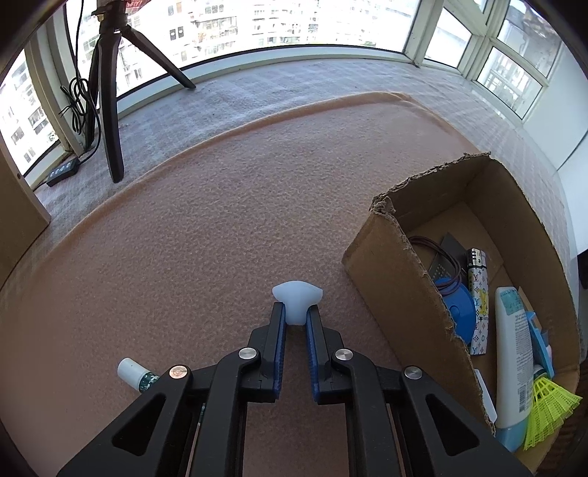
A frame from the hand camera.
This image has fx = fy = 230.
Hey, which is nearer the camera, the point at (443, 87) or the point at (456, 257)?
the point at (456, 257)
Estimate the distance from the camera to the point at (426, 74).
about 464 mm
Quick sanity check: the point at (168, 90) more than 500 mm out from the camera?
no
How far off is the point at (294, 275) from whoever took this picture?
about 145 mm
what depth is the point at (476, 228) at
about 173 mm
What's the depth of the point at (150, 157) in this frame?
about 188 mm
